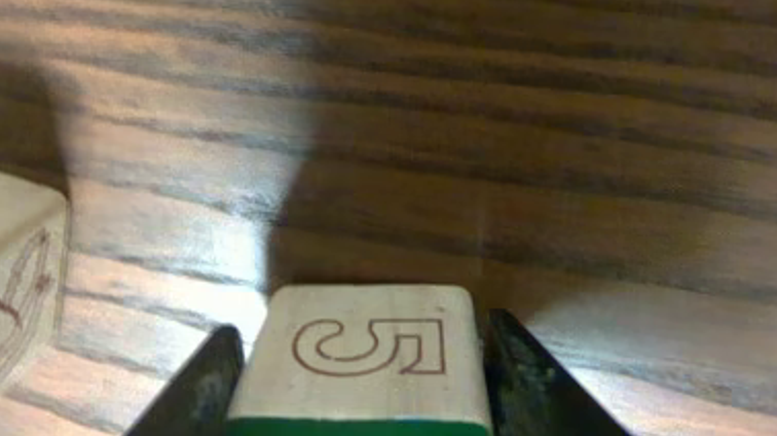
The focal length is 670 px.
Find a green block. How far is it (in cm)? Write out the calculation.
Location: (358, 381)
Endpoints: (235, 394), (488, 394)
Apparent span = 488 - 235 = 253 px
Physical span ≈ 2.9 cm
Depth = focal length · physical span / apparent span = 670 · 2.9 / 253 = 7.7 cm
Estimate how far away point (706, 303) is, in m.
0.09
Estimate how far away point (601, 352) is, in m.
0.10
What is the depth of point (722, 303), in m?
0.09
